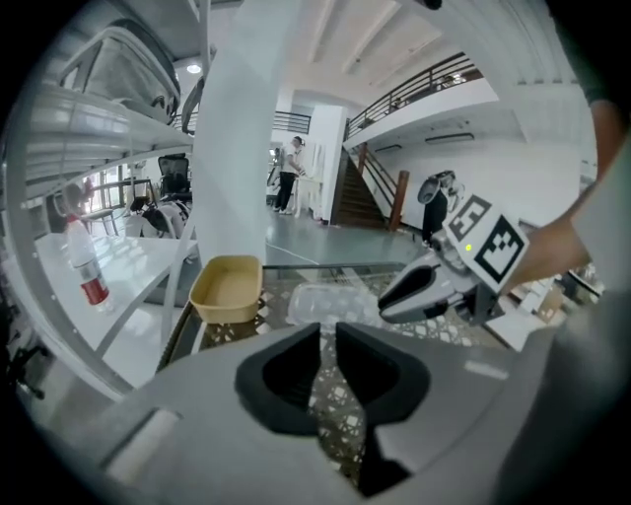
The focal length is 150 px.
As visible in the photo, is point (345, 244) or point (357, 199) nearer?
point (345, 244)

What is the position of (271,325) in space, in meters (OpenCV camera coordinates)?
(-0.085, 0.126, 0.229)

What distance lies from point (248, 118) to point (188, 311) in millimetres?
487

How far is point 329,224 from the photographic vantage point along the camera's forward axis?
2506 millimetres

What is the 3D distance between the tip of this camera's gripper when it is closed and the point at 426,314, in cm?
12.9

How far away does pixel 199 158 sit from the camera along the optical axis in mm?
317

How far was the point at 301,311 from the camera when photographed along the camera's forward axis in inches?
10.74

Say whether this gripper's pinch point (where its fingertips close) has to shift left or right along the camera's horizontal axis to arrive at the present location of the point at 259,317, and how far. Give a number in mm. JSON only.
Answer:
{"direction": "left", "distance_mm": 118}

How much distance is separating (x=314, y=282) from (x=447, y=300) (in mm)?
279

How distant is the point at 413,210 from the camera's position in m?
3.214

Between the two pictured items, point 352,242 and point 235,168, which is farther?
point 352,242

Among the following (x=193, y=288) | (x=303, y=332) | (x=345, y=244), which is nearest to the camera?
(x=303, y=332)

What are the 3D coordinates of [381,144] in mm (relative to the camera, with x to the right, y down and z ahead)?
(1669, -3028, 3547)

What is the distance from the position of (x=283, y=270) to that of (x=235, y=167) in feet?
1.070

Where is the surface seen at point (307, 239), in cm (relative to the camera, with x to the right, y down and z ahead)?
(-17.5, -14.1, 174.0)

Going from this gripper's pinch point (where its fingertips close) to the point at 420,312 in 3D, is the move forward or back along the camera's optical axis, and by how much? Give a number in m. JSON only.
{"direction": "forward", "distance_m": 0.044}

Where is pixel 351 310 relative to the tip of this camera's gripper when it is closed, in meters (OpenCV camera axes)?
(0.053, 0.069, 0.186)

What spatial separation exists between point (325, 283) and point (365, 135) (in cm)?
443.9

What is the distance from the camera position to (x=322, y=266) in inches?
16.84

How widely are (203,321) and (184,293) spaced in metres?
0.691

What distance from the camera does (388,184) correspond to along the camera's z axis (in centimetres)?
313.1

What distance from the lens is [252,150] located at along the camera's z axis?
352mm

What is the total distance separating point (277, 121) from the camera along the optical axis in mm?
3644

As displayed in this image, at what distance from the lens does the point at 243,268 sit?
0.322 m

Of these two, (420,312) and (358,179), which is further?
(358,179)

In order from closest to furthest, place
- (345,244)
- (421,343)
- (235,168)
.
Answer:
(421,343), (235,168), (345,244)

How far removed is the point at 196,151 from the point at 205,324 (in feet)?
1.499
